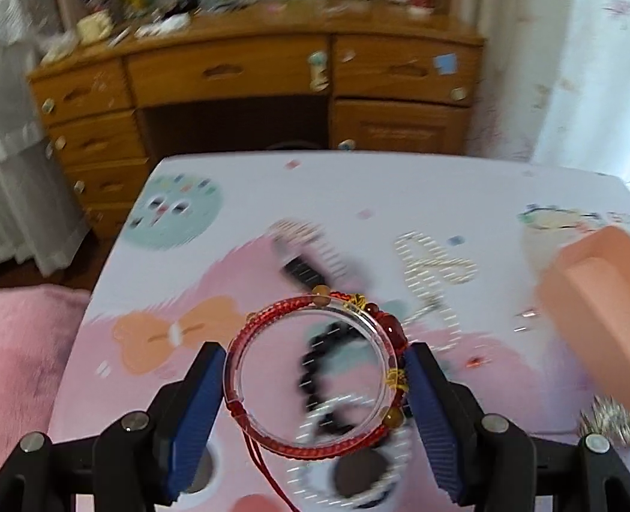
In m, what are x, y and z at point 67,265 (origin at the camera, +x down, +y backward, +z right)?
(0.030, -1.087, -0.868)

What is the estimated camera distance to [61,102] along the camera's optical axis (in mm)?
762

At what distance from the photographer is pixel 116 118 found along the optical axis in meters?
0.82

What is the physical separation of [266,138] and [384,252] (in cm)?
79.4

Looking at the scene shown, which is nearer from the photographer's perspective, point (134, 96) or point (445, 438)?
point (445, 438)

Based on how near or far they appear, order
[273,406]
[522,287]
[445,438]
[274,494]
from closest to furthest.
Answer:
[445,438]
[274,494]
[273,406]
[522,287]

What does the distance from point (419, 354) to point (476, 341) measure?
0.17 meters

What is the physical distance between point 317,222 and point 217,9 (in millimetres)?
884

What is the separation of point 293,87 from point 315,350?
27.02 inches

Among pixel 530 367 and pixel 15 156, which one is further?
pixel 15 156

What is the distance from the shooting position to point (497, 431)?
7.0cm

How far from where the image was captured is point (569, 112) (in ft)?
1.41

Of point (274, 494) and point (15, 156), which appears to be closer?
point (274, 494)

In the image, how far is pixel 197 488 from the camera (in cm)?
18.7

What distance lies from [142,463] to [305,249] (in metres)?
0.26

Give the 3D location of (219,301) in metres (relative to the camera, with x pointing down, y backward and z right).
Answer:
(0.036, -0.284, -0.075)

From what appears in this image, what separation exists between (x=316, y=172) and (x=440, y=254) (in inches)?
6.46

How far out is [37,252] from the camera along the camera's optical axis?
0.99 metres

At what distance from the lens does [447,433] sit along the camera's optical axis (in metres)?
0.07

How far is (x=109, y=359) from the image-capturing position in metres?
0.25

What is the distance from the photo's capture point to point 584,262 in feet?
0.97

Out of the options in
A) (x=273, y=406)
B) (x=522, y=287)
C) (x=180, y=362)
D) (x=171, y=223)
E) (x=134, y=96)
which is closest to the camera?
(x=273, y=406)

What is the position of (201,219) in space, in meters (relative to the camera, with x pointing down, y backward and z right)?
(-0.036, -0.350, -0.111)
